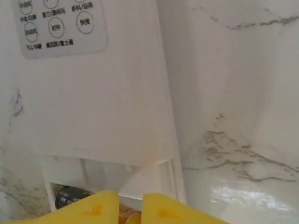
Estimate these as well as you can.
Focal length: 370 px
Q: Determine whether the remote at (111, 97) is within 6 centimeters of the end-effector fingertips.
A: yes
